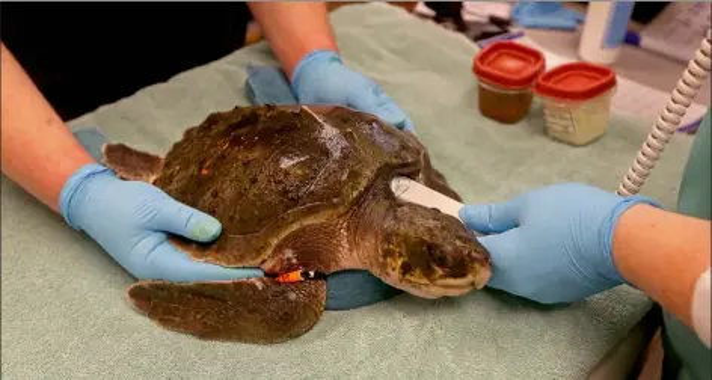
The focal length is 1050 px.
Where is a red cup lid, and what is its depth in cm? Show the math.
Location: (575, 80)
Endpoints: (534, 86), (614, 77)
Span in pixels = √((614 − 534)² + (86 − 77)²) = 81 px
Physical span ≈ 9.3 cm
Depth = focal length × physical span ÷ span in pixels = 1050 × 9.3 ÷ 81 = 120.6 cm
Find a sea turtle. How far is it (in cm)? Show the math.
Location: (299, 217)
Endpoints: (109, 166), (468, 229)
Span in pixels = √((468 − 109)² + (229 − 166)²) = 364 px
Physical span ≈ 34.0 cm
Depth = focal length × physical span ÷ span in pixels = 1050 × 34.0 ÷ 364 = 98.1 cm
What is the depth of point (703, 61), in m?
0.92
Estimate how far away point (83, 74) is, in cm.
139.0
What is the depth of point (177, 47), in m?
1.45
